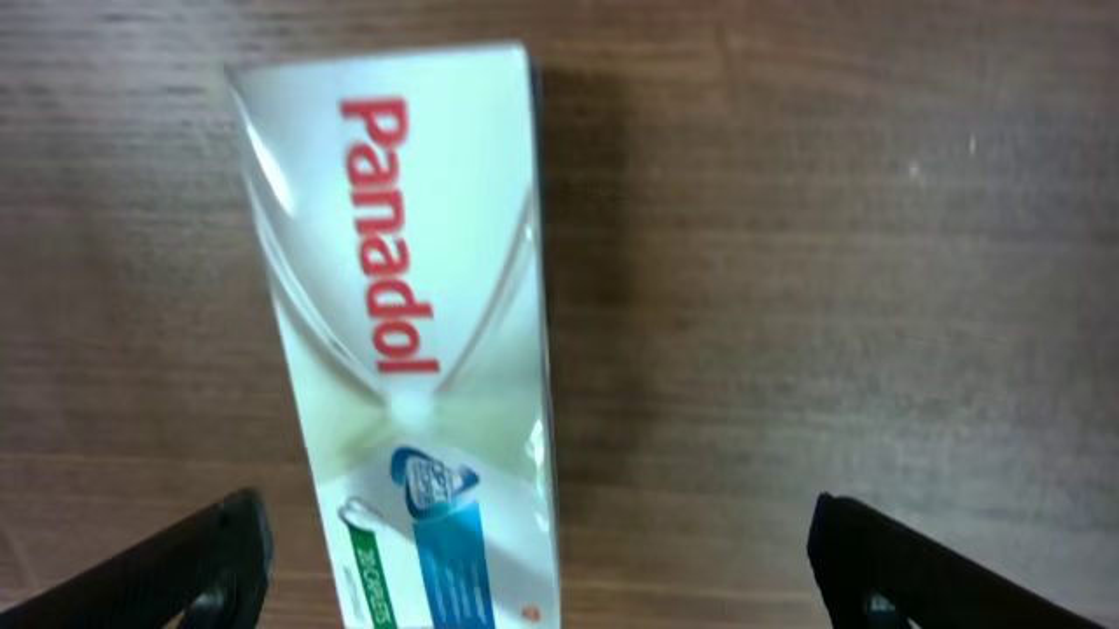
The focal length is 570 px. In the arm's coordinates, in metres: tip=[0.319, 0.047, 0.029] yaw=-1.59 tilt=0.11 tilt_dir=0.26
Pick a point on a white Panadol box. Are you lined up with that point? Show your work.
White Panadol box: at (390, 147)
Spot straight below the gripper: (556, 459)
Offset right in the image ≈ -0.028 m
Offset up in the image ≈ 0.059 m
Image right, in the arm's axes = (cos(yaw), sin(yaw)) = (cos(-1.59), sin(-1.59)) = (-0.019, -1.000)
Image up, in the arm's axes = (-sin(yaw), cos(yaw)) = (1.000, -0.019)
Move = offset right × image right + offset up × image up = -0.028 × (-0.019, -1.000) + 0.059 × (1.000, -0.019) = (0.060, 0.027) m
Target = tip + move = (0.319, 0.047) + (0.060, 0.027) = (0.379, 0.074) m
Distance to move = √(0.060² + 0.027²) = 0.066 m
Lined up (within 0.02 m)? 0.066 ≥ 0.02, so no
